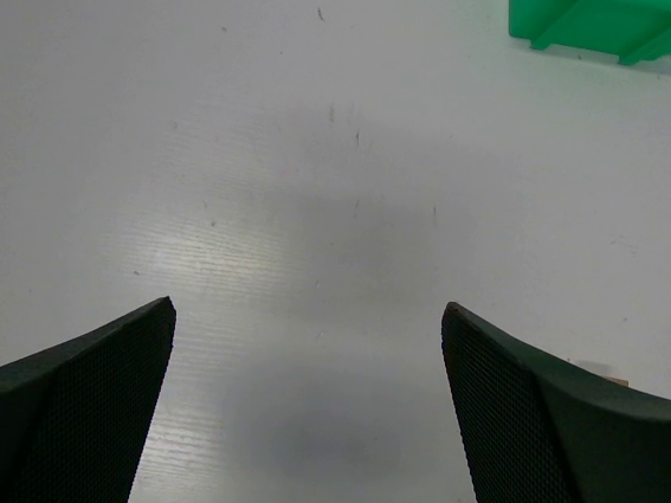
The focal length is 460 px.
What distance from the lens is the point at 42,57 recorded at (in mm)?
340

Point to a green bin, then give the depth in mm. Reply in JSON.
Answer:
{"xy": [610, 6], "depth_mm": 360}

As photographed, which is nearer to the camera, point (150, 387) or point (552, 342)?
point (150, 387)

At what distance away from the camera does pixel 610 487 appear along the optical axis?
0.06 m

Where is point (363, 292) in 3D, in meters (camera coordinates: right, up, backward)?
(0.022, -0.032, -0.358)

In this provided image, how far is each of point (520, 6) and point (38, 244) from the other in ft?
1.40

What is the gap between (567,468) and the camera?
72 mm

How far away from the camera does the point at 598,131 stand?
1.360 ft

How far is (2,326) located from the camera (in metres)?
0.31

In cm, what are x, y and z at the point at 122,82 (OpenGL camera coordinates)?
(-16.3, 13.0, -34.8)

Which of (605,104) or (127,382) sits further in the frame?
(605,104)

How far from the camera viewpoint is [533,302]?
0.38 meters

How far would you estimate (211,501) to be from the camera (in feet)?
1.05

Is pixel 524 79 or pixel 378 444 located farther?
pixel 524 79

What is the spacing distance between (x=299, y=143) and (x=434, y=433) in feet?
0.81

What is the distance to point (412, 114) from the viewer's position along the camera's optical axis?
1.266 ft

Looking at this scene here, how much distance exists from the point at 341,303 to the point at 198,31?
0.799 feet

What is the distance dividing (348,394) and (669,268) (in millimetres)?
304
